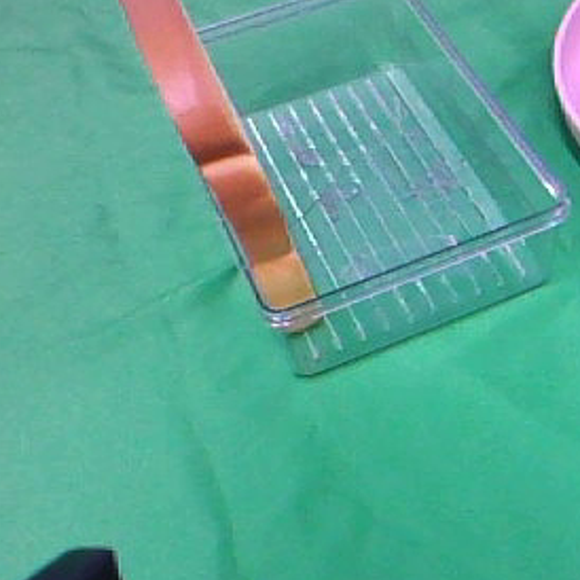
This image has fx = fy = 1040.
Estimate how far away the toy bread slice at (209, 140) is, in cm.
35.9
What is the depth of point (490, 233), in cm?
41.7
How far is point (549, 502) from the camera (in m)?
0.394
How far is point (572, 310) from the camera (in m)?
0.449
